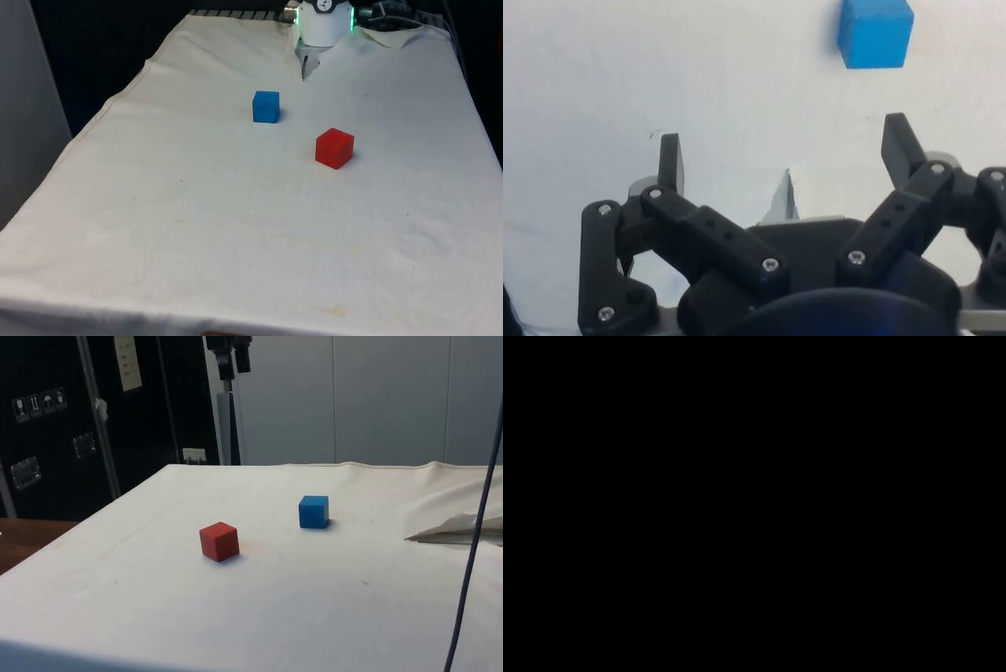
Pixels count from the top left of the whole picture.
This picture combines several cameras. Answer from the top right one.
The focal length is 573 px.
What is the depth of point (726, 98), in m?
0.585
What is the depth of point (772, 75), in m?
0.567
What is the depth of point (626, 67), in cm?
56.0
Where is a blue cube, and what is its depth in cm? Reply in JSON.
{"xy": [874, 29], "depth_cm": 48.2}
